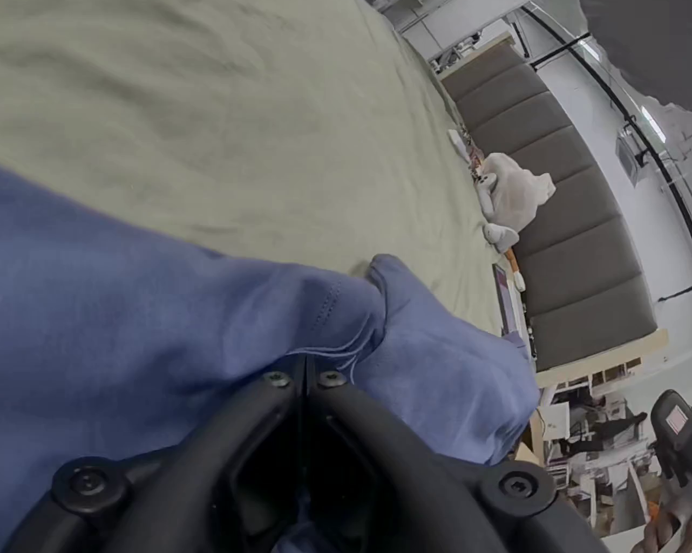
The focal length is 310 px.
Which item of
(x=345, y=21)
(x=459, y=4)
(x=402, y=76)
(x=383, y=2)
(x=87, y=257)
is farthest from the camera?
(x=383, y=2)

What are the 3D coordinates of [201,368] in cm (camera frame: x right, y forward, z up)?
(-4.8, 9.5, -3.3)

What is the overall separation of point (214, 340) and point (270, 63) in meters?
0.196

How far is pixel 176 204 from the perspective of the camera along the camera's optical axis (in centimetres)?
10.6

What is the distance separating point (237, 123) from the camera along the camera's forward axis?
0.140m

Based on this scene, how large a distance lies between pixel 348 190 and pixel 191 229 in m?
0.126

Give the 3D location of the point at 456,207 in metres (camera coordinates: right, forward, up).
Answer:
(0.175, 0.451, 0.102)

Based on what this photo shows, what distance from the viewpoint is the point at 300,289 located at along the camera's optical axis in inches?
4.93

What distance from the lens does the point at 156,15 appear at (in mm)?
106

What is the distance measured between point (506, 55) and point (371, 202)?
3.752 feet

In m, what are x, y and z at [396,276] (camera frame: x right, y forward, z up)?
(0.031, 0.185, 0.000)

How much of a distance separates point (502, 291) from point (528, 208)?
235 millimetres

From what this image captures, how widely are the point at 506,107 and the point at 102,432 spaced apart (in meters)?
1.174

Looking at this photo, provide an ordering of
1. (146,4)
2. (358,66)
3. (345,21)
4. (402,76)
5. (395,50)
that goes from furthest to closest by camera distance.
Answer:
(395,50)
(402,76)
(345,21)
(358,66)
(146,4)

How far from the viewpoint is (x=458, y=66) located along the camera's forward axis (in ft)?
3.248

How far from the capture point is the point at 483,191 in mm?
670

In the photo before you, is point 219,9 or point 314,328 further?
point 219,9

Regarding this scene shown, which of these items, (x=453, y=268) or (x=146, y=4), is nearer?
(x=146, y=4)

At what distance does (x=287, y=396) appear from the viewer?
8.4 centimetres

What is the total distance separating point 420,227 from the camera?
29.8 cm

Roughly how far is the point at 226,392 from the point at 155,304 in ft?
0.134

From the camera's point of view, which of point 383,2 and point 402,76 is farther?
point 383,2

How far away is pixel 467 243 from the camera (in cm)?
42.8
